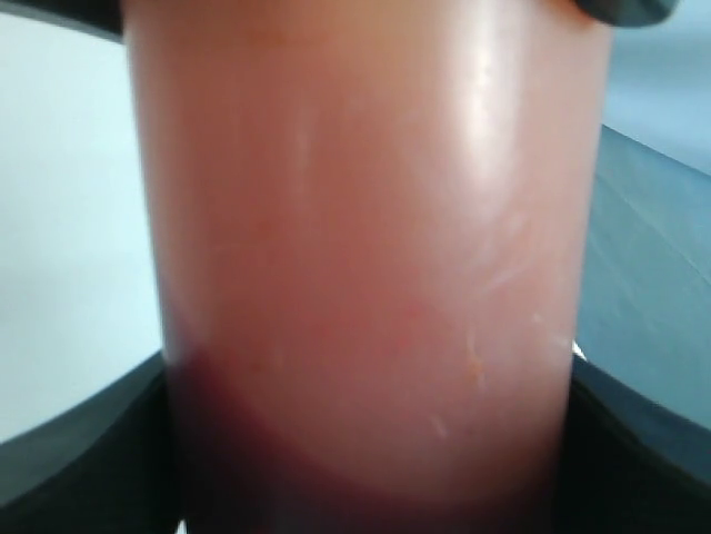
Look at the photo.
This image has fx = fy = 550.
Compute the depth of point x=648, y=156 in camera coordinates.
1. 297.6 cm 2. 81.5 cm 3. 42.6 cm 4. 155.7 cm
2. 81.5 cm
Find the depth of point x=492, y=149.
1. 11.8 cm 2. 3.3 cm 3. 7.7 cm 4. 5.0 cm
3. 7.7 cm
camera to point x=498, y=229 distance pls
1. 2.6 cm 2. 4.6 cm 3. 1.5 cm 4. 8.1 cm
4. 8.1 cm
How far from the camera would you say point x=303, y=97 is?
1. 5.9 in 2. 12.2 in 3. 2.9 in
3. 2.9 in
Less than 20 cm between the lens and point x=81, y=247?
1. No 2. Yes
1. No
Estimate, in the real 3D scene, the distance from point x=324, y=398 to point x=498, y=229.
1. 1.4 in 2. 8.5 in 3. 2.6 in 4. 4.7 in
1. 1.4 in
